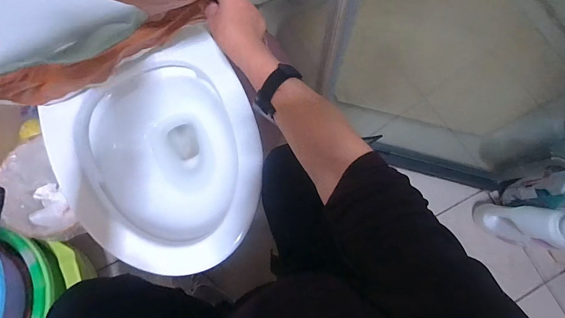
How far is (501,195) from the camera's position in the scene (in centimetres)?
84.0

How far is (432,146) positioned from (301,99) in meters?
0.683

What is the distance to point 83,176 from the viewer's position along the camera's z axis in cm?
54.3

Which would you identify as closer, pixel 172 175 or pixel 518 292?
pixel 172 175

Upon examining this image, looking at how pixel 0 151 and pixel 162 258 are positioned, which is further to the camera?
pixel 0 151

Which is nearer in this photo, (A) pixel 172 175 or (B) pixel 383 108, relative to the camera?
(A) pixel 172 175

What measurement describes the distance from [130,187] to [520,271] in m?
1.034

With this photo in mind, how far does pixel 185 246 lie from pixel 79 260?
1.211 feet

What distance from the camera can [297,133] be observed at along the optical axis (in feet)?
1.214

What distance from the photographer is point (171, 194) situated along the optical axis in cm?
70.6

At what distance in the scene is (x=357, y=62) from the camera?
0.899 m

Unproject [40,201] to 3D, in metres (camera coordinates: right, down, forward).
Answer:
(-0.575, 0.098, 0.774)

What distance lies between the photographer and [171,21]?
0.460m

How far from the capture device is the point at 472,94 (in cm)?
95.3

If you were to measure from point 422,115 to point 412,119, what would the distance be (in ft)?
0.106

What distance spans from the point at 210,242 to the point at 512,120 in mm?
827

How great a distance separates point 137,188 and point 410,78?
81.0 cm

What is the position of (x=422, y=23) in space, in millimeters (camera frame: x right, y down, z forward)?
(457, -442, 967)

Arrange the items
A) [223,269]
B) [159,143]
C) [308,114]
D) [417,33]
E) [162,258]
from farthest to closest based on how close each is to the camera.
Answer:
[417,33]
[223,269]
[159,143]
[162,258]
[308,114]

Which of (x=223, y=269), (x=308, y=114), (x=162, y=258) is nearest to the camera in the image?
(x=308, y=114)

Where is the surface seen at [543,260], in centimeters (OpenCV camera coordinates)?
(71.0, 27.6, 81.2)

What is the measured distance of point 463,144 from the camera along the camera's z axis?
2.859 feet

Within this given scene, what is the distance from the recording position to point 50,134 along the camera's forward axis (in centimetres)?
57.1
